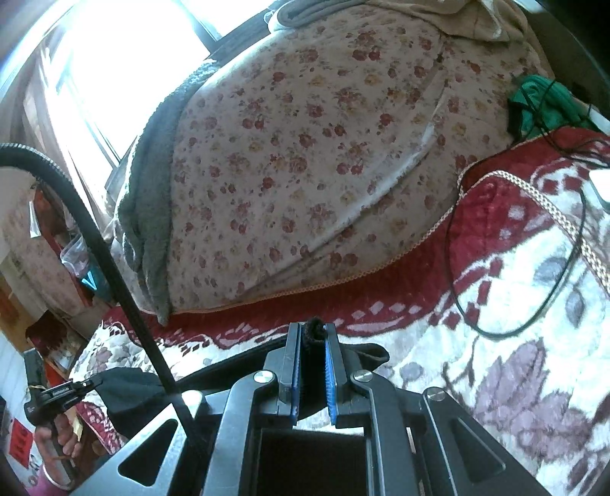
### Distance of the pants at pixel 313,332 from the lens? (Unit: inches)
Roughly 4.5 inches

### how about the spot at 121,212, is it farther than 15 inches from the camera
Yes

### Estimate the distance from the camera to the spot at 458,113. (Unit: inches)
Roughly 9.7 inches

### Tell me which of the spot at 169,150 and the spot at 167,371 sits nearer to the lens.
The spot at 167,371

### Estimate the true distance between the spot at 475,268 and the pants at pixel 313,332. (Unit: inches)
Roughly 8.3 inches

### For the spot at 475,268 and the spot at 362,176, whose distance to the camera is larger?
The spot at 362,176

### For this image, determine the depth of the spot at 488,170. (Unit: inches)
Roughly 8.6 inches

